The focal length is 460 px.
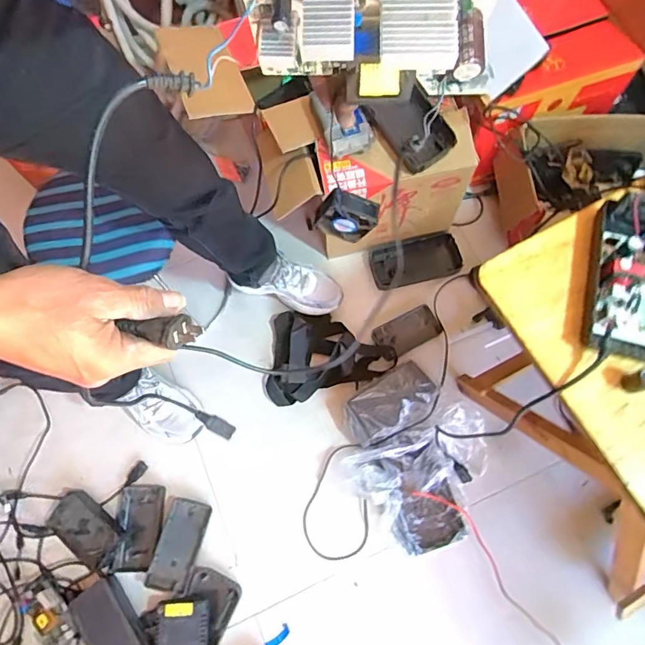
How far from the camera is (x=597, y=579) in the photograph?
88.2 cm

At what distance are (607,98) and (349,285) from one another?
0.75m

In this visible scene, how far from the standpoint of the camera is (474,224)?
47.38 inches

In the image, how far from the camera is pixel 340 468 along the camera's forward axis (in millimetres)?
919

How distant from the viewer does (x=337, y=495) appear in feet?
3.18

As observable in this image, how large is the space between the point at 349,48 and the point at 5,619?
1120 mm

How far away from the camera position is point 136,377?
2.988ft

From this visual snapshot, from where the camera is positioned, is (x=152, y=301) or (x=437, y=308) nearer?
(x=152, y=301)

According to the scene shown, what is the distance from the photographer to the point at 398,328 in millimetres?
1073

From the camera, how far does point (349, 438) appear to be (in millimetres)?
1001

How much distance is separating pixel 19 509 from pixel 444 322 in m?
0.98

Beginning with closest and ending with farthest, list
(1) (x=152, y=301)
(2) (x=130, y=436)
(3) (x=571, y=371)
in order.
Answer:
(1) (x=152, y=301) < (3) (x=571, y=371) < (2) (x=130, y=436)

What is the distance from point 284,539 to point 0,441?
2.147 ft

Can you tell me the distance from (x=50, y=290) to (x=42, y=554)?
0.88m

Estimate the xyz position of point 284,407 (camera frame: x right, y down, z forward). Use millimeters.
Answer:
(-86, 191, 1037)

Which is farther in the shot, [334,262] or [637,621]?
[334,262]

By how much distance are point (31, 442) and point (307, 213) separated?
0.82 meters

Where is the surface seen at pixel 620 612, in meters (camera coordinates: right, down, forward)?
(0.533, 0.518, 0.829)

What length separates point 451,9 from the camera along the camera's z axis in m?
0.28

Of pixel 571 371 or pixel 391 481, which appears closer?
pixel 571 371

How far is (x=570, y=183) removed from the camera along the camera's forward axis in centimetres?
112.4

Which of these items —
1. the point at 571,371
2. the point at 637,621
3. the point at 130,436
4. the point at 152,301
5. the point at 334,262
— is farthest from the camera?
the point at 334,262

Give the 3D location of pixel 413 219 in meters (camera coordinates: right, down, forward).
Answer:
(0.215, -0.242, 1.093)
